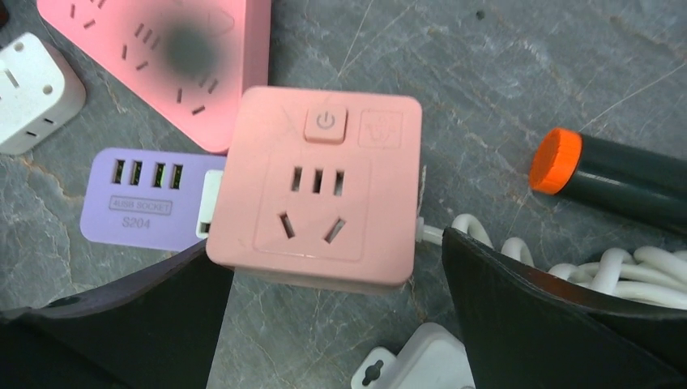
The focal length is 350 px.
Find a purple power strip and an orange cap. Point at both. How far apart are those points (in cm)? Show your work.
Purple power strip: at (146, 210), depth: about 17.0 cm
Orange cap: at (556, 161), depth: about 16.1 cm
Difference in the image plane: about 19.6 cm
Depth difference = 17.0 - 16.1 = 0.9 cm
Straight-line distance = sqrt(difference in the image plane^2 + depth difference^2) = sqrt(19.6^2 + 0.9^2) = 19.6 cm
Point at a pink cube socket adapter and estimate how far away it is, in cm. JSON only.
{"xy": [315, 191], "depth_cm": 10.4}
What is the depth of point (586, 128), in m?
0.19
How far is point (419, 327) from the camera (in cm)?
18.2
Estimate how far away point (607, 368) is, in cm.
5.9
